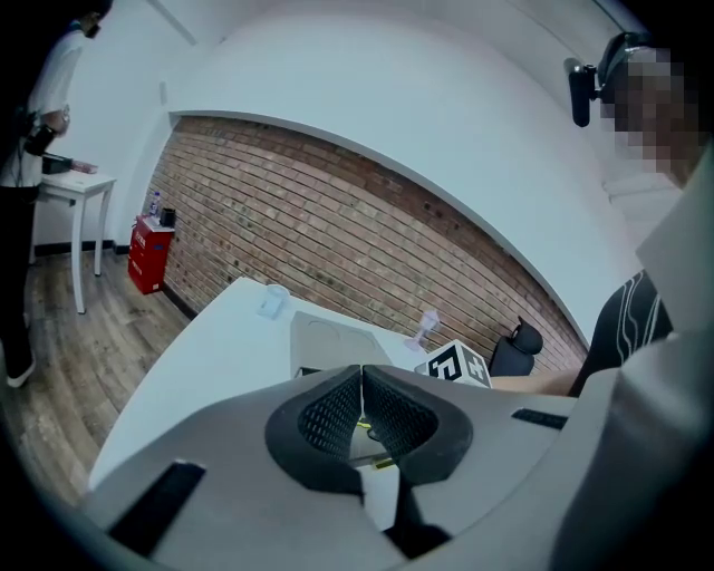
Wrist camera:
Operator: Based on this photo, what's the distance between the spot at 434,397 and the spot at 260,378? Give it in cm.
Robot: around 28 cm
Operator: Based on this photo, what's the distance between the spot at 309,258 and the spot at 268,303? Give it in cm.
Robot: around 49 cm
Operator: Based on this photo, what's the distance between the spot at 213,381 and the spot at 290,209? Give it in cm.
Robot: around 84 cm
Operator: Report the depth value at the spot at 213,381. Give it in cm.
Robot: around 18 cm
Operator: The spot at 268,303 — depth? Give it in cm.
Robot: around 40 cm
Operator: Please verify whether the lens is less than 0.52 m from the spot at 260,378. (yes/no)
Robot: yes
